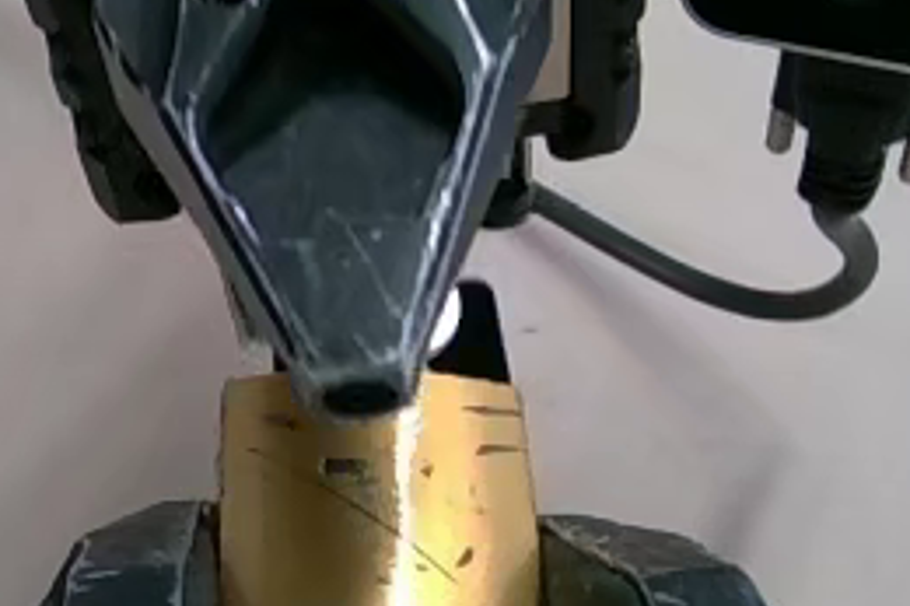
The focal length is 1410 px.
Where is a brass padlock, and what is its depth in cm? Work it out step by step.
Pixel: (379, 537)
Opposite edges: (222, 541), (537, 535)
Size in the image = sqrt((537 - 222)**2 + (541 - 535)**2) = 315 px
Real size ~ 2.3 cm
Distance from the camera = focal length * real size / size in the image = 1410 * 2.3 / 315 = 10.3 cm
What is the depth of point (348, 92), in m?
0.088
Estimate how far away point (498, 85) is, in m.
0.087
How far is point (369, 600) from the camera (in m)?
0.095
